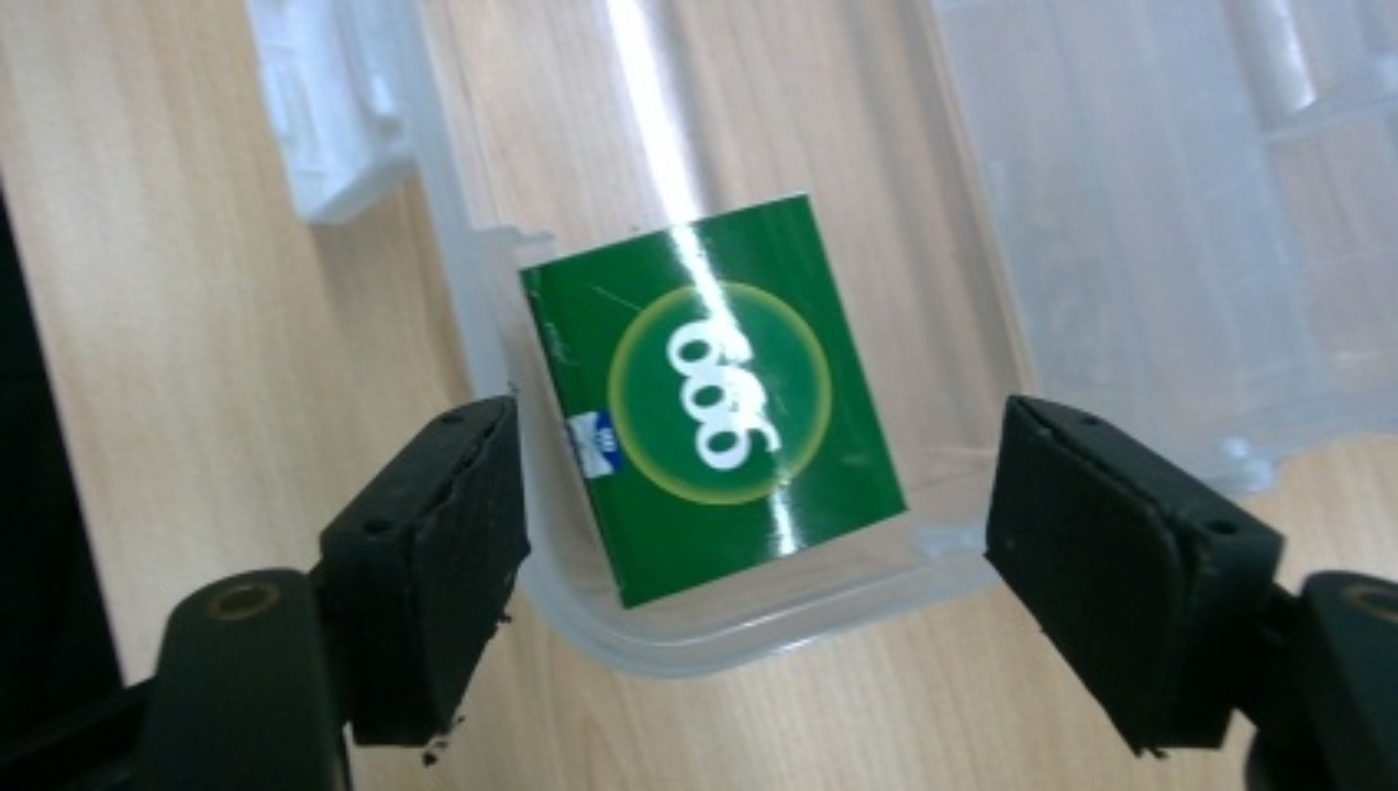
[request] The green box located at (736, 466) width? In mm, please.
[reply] 71
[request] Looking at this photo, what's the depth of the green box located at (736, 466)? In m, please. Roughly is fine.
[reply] 0.17
